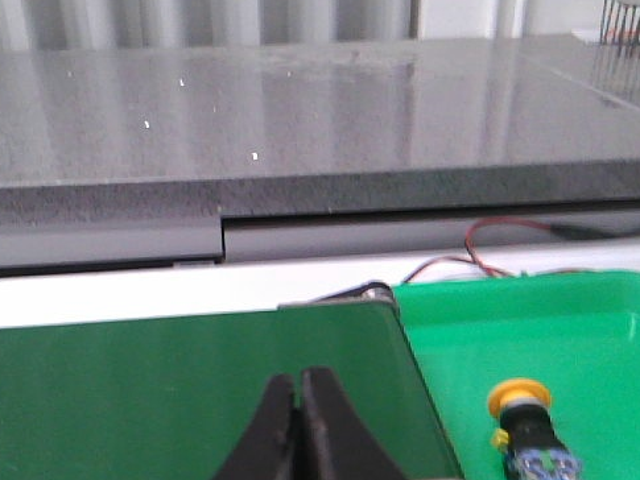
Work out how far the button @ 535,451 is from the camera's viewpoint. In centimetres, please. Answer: Approx. 37.1cm.
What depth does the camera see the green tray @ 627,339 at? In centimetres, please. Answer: Approx. 51.4cm.
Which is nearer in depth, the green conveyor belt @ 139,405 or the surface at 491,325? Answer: The green conveyor belt @ 139,405.
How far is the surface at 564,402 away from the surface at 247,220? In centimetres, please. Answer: Approx. 31.2cm.
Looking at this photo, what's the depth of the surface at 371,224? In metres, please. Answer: Approx. 0.623m.
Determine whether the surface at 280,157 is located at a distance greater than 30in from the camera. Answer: No.
